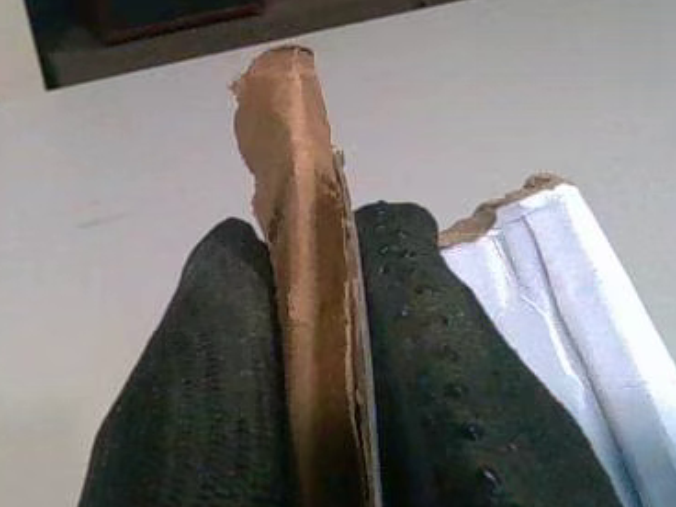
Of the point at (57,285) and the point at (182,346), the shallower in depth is the point at (182,346).
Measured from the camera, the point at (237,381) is 65 mm away.
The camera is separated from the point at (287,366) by 71 mm.
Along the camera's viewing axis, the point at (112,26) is 921 mm out.
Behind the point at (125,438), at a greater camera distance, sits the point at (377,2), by 990 mm.
